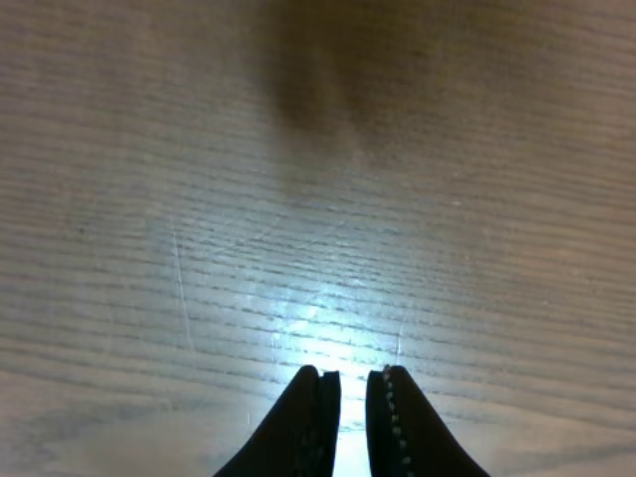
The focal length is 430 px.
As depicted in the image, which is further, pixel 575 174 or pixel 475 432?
pixel 475 432

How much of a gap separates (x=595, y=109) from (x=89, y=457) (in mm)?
247

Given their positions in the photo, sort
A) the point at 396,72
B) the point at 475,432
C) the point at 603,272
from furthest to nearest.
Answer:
the point at 475,432 → the point at 603,272 → the point at 396,72

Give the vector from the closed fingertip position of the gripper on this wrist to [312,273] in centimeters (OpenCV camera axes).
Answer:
(-0.9, -2.1, 7.0)

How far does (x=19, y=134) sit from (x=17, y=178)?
0.60 inches

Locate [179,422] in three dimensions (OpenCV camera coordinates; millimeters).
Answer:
(-58, 78, 187)

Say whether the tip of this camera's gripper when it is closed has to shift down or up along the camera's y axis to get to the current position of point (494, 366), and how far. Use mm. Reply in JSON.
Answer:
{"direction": "down", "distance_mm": 20}

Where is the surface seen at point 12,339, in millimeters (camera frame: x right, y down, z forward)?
(-118, 39, 176)

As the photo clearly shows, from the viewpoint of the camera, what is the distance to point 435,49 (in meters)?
0.14

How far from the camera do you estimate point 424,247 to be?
0.528ft

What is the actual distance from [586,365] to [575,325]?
0.070 ft

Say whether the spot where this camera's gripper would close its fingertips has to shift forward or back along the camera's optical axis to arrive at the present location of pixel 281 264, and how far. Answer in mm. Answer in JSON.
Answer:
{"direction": "forward", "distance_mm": 69}

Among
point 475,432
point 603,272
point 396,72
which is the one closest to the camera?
point 396,72

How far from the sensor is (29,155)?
0.15m

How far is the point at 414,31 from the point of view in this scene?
0.14m

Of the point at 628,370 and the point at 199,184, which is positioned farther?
the point at 628,370

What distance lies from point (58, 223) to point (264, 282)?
76mm

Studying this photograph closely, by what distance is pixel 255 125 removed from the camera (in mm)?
149

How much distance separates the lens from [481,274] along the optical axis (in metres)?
0.16

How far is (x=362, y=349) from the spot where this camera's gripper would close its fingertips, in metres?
0.08

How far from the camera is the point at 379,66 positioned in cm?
14.2

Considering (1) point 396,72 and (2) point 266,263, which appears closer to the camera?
(1) point 396,72

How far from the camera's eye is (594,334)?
17.2 cm

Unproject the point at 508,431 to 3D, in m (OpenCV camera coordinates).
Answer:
(0.086, 0.087, 0.187)

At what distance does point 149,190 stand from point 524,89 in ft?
0.45

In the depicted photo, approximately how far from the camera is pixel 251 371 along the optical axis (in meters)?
0.18

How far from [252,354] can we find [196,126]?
3.54 inches
